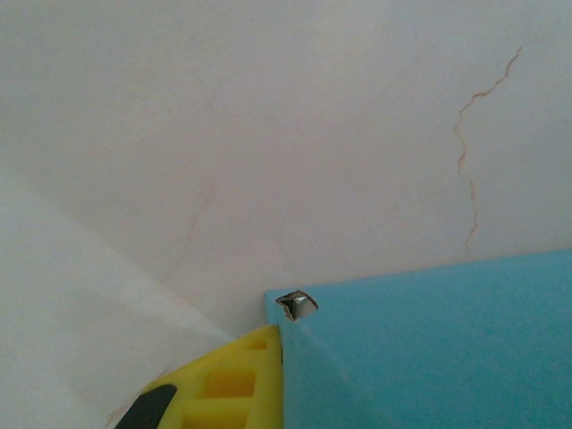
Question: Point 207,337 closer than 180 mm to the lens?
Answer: Yes

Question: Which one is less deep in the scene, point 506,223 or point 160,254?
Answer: Point 160,254

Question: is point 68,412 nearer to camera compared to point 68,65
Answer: Yes

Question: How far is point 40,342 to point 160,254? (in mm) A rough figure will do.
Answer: Approx. 50 mm

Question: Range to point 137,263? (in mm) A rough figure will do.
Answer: Approx. 134 mm

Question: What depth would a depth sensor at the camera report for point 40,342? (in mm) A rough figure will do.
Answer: Approx. 122 mm

